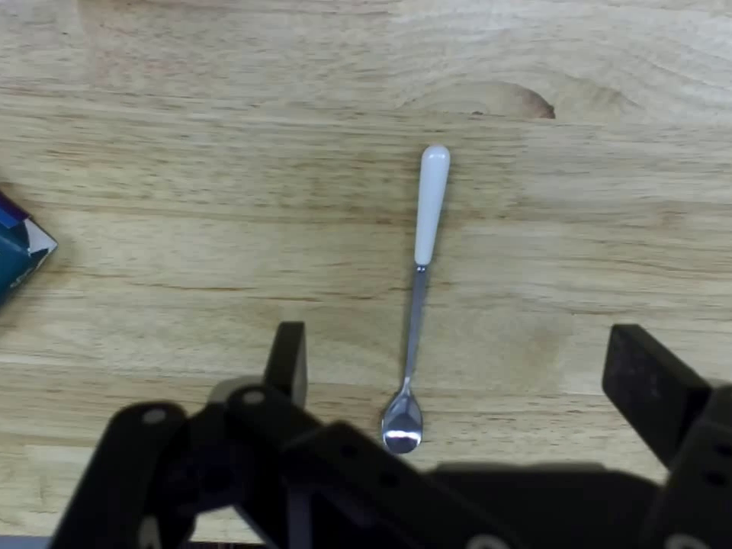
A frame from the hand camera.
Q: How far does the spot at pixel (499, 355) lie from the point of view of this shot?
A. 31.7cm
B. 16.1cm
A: A
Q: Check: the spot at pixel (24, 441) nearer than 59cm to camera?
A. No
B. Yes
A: B
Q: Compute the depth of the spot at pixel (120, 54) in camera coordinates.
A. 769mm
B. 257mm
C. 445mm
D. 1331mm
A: B
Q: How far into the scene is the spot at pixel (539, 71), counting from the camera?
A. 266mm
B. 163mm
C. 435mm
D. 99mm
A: A
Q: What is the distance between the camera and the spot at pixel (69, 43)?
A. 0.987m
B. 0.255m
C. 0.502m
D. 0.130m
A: B
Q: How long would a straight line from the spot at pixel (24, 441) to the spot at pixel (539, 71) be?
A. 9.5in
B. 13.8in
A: B
